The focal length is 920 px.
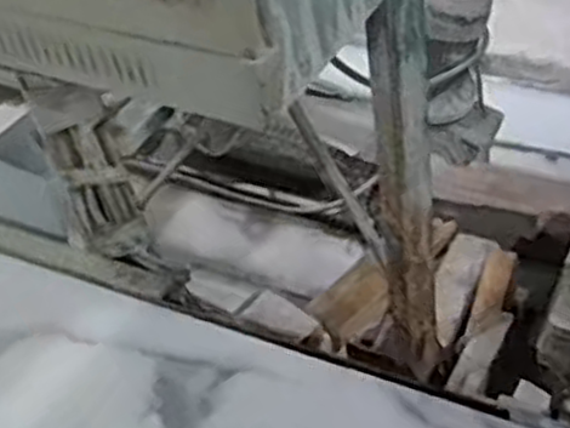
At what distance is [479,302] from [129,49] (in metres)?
0.653

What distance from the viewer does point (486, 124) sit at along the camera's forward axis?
1.758m

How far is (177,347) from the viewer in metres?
0.883

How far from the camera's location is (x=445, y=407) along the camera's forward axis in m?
0.786

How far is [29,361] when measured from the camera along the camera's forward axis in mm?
904

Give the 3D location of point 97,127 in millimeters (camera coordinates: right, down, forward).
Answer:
(-189, -87, 965)

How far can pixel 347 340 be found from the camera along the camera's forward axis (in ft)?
3.754

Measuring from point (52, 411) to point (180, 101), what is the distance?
0.410 metres

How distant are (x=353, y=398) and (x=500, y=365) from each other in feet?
1.544

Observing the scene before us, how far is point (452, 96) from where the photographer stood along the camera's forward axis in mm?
1715

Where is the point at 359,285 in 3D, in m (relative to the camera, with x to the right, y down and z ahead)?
(0.095, 0.091, 1.158)

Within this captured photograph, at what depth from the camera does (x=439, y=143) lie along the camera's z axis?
5.524 feet

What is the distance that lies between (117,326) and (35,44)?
396mm

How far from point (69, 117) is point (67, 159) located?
0.162 ft

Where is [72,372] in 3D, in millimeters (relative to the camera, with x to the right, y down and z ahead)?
(-199, 150, 884)

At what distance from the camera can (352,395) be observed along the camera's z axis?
2.663 feet

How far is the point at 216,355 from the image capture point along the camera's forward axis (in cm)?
86.7
